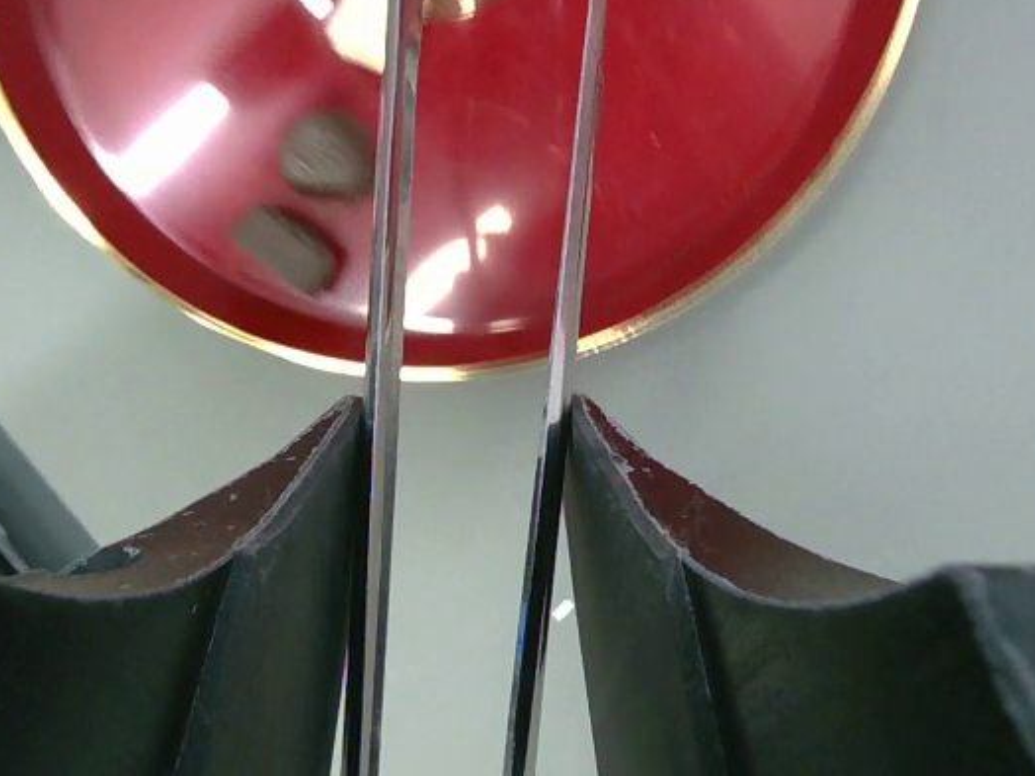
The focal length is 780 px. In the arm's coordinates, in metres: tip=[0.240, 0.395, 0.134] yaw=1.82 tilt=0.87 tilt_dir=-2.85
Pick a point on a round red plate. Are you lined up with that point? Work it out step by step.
Round red plate: pixel (149, 46)
Where the gripper would land, going straight down: (482, 375)
Offset right in the picture ≈ -0.115 m
Offset up in the picture ≈ 0.109 m
Picture right, in the arm's axes = (cos(yaw), sin(yaw)) = (cos(1.82), sin(1.82)) = (-0.247, 0.969)
Picture up, in the arm's axes = (-sin(yaw), cos(yaw)) = (-0.969, -0.247)
Move = offset right × picture right + offset up × picture up = -0.115 × (-0.247, 0.969) + 0.109 × (-0.969, -0.247) = (-0.077, -0.138) m
Target = tip + move = (0.240, 0.395) + (-0.077, -0.138) = (0.163, 0.257) m
Length of the move = √((-0.077)² + (-0.138)²) = 0.158 m
Lined up (within 0.02 m)? 0.158 ≥ 0.02, so no
